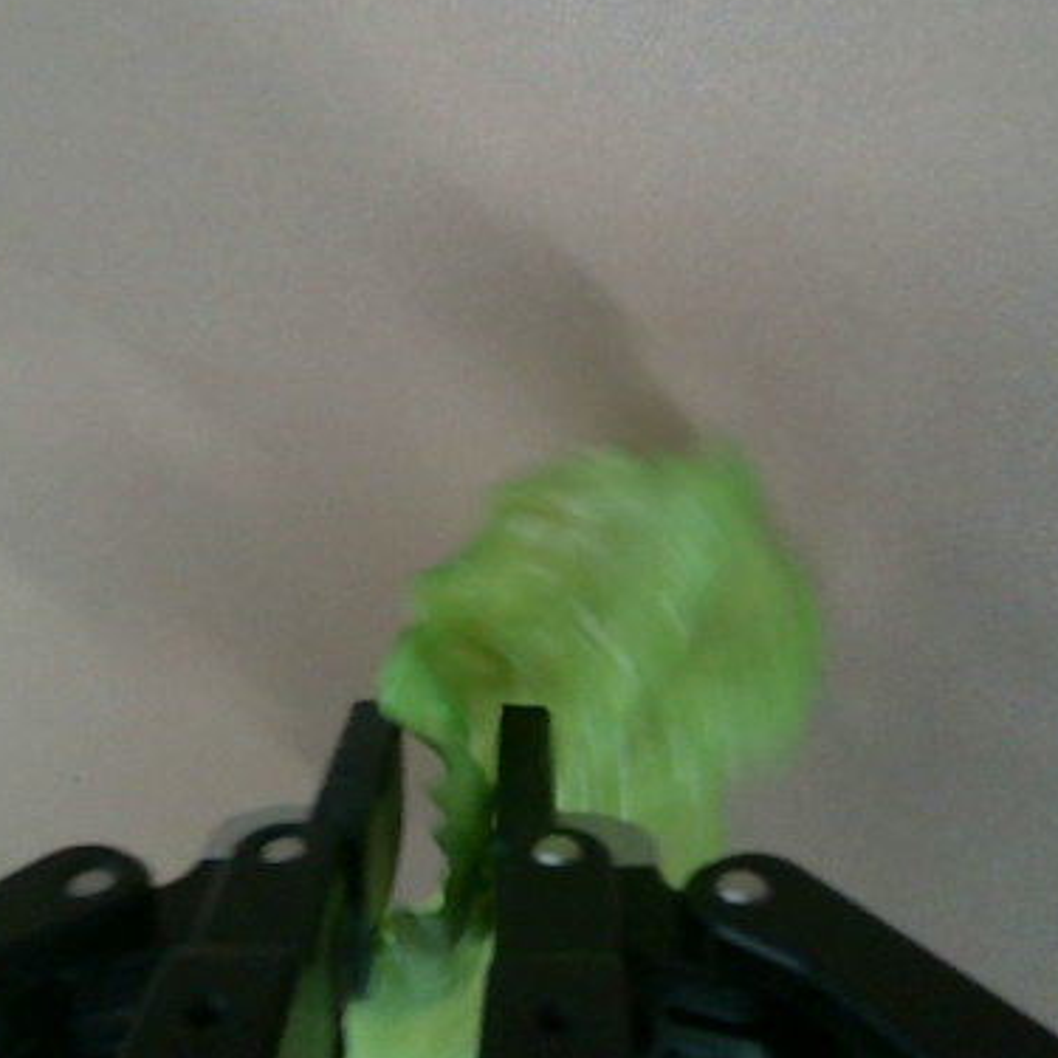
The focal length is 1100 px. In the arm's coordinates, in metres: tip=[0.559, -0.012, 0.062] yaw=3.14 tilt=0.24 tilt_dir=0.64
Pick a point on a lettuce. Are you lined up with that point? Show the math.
Lettuce: pixel (627, 596)
Spot straight below the gripper: (445, 809)
Gap right in the picture ≈ 0.024 m
Gap up in the picture ≈ 0.020 m
Picture right, in the arm's axes = (cos(yaw), sin(yaw)) = (cos(3.14), sin(3.14)) = (-1.000, 0.002)
Picture up, in the arm's axes = (-sin(yaw), cos(yaw)) = (-0.002, -1.000)
Move = gap right × picture right + gap up × picture up = 0.024 × (-1.000, 0.002) + 0.020 × (-0.002, -1.000) = (-0.024, -0.020) m
New position = tip + move = (0.559, -0.012) + (-0.024, -0.020) = (0.535, -0.032) m
Distance to move = √((-0.024)² + (-0.020)²) = 0.031 m
Lined up (within 0.02 m)? 0.031 ≥ 0.02, so no
